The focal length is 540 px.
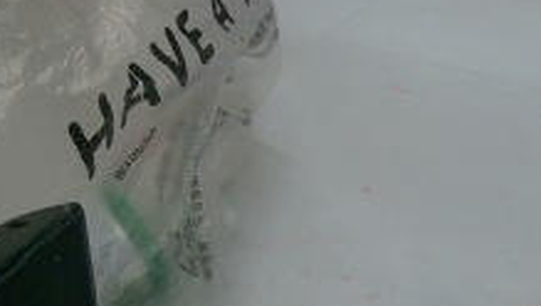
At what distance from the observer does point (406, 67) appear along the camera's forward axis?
254mm

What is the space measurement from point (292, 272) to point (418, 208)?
5.1cm

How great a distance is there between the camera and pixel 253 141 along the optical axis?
218 mm

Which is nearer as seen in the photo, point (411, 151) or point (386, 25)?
point (411, 151)

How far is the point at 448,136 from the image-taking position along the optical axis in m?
0.212

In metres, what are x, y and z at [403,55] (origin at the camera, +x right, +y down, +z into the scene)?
(0.066, -0.047, 0.264)

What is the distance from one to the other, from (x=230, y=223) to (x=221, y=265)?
0.060ft

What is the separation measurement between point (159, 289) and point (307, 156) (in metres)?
0.077

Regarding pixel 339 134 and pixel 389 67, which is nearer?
pixel 339 134

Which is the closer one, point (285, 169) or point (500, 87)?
point (285, 169)

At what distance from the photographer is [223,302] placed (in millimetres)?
159

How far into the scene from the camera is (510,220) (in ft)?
0.576

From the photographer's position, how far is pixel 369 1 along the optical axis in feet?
1.026

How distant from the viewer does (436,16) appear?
293 millimetres

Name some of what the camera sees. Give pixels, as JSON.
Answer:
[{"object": "bag", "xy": [38, 109]}]

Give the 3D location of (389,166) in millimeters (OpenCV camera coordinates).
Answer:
(45, 5, 201)

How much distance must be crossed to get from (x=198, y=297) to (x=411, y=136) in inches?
4.21

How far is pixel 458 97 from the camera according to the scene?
234mm
